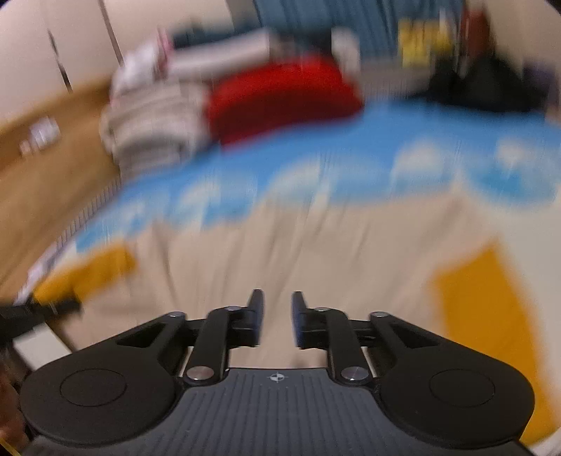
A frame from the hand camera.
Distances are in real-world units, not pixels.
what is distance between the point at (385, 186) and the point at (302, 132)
approx. 525 mm
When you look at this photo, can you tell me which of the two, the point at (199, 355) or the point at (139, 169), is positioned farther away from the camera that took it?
the point at (139, 169)
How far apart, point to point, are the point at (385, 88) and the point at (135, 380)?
approx. 1533 mm
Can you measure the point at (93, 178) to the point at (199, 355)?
approx. 1418 mm
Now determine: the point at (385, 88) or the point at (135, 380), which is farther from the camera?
the point at (385, 88)
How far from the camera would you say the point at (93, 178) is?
approx. 1082 mm
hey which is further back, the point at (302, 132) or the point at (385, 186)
the point at (302, 132)
